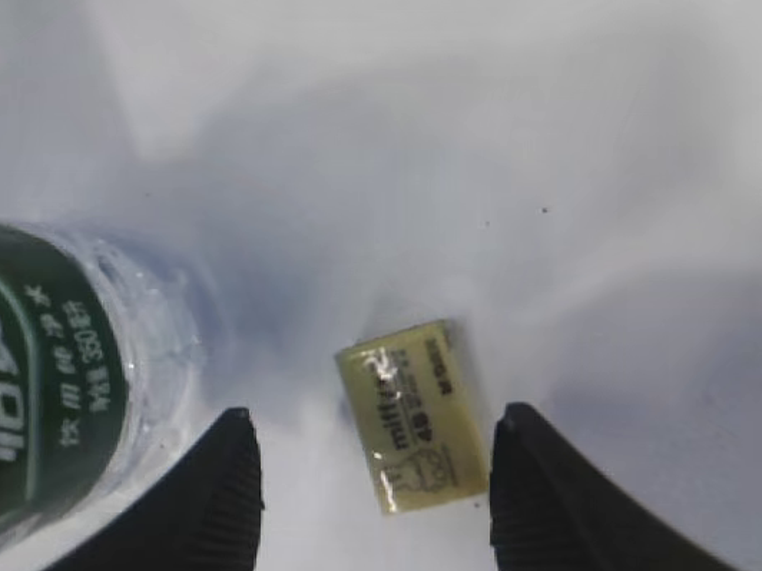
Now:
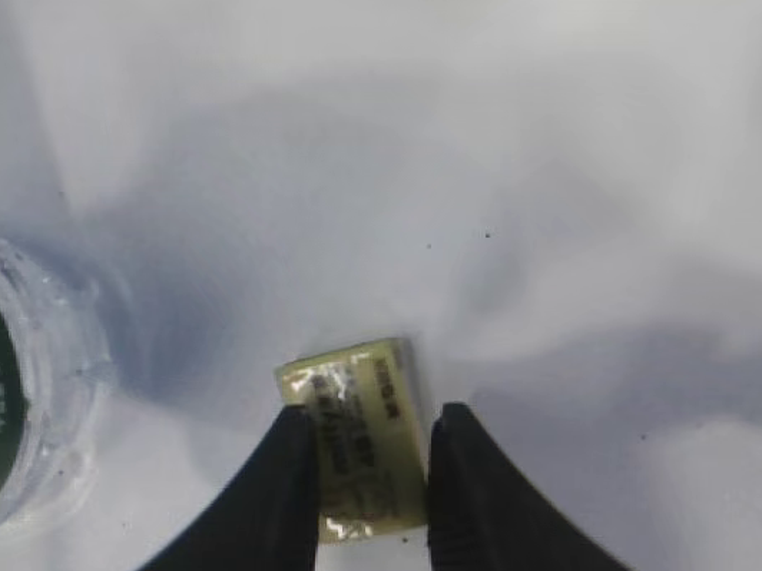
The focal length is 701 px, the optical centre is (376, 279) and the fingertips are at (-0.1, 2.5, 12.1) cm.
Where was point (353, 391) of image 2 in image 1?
[407, 371]
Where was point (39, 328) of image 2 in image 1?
[135, 316]
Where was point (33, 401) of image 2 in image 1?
[133, 382]
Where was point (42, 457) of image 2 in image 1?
[143, 432]
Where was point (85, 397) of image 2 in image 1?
[179, 377]
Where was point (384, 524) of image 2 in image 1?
[446, 493]
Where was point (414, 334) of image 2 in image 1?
[466, 314]
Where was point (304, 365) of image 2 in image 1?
[360, 349]
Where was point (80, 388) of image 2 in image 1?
[174, 369]
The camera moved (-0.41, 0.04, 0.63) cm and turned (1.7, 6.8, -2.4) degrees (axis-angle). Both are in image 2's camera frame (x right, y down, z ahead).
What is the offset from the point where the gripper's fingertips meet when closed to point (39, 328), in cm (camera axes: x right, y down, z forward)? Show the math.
Same point in image 1: (135, 316)
Lens distortion: small
Without the rotation = (135, 316) rotated by (-1.7, -6.8, 2.4) degrees = (35, 327)
Parallax in x = 35 - 39 = -4 px, too small to triangulate
Estimated depth ≈ 12.1 cm
Right of the camera = (x - centre x) × depth / focal length = (39 - 376) × 12.1 / 701 = -5.8 cm
Down from the camera = (y - centre y) × depth / focal length = (328 - 279) × 12.1 / 701 = 0.8 cm
Offset = (right, down, depth) - fingertips = (-5.8, 0.8, 12.1) - (-0.1, 2.5, 12.1) = (-5.7, -1.7, 0.0) cm
Between the fingers? no
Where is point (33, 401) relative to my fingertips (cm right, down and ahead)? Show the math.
Same point in image 1: (133, 382)
Lens distortion: small
Without the rotation = (133, 382) rotated by (-1.7, -6.8, 2.4) degrees = (29, 397)
Parallax in x = 29 - 33 = -4 px, too small to triangulate
Estimated depth ≈ 11.5 cm
Right of the camera = (x - centre x) × depth / focal length = (33 - 376) × 11.5 / 701 = -5.6 cm
Down from the camera = (y - centre y) × depth / focal length = (401 - 279) × 11.5 / 701 = 2.0 cm
Offset = (right, down, depth) - fingertips = (-5.6, 2.0, 11.5) - (-0.1, 2.5, 12.1) = (-5.5, -0.5, -0.6) cm
Between the fingers? no
